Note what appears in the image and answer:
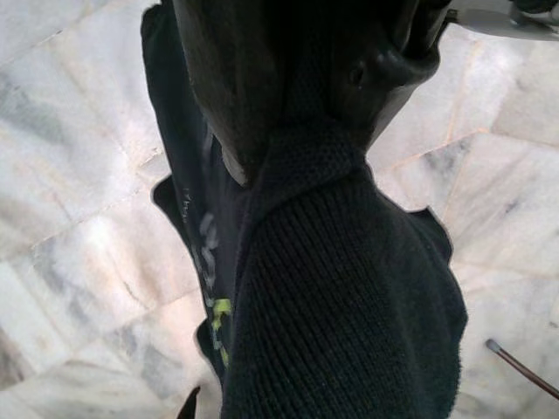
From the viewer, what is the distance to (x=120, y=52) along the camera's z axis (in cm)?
63.7

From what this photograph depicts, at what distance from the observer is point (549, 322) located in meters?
0.95

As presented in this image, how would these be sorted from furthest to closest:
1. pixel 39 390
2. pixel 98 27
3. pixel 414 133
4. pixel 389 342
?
pixel 39 390
pixel 414 133
pixel 98 27
pixel 389 342

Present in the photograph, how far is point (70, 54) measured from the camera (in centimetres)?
63.0

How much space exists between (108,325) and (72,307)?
0.297 feet

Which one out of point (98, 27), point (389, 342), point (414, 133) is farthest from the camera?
point (414, 133)

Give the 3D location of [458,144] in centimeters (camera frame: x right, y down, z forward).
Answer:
(39.4, -15.4, 75.2)

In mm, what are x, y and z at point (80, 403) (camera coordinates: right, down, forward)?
(-529, 506, 924)

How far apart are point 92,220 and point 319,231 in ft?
2.59

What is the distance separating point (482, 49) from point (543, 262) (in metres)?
0.57

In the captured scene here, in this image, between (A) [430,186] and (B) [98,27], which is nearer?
(B) [98,27]

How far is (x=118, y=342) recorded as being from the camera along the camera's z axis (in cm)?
85.3

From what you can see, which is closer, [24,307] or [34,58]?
[34,58]

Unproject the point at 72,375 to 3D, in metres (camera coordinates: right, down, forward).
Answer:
(-0.530, 0.413, 0.885)

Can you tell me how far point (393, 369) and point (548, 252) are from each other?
1.05 meters

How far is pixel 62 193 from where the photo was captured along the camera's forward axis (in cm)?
71.2

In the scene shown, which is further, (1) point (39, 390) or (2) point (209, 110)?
(1) point (39, 390)

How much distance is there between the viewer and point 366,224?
62 mm

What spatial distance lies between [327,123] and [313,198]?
14mm

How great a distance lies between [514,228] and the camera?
84.3 cm

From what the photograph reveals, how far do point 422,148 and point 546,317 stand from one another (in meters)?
0.64

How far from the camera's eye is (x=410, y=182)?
0.77 meters

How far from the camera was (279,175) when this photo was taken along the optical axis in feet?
0.20
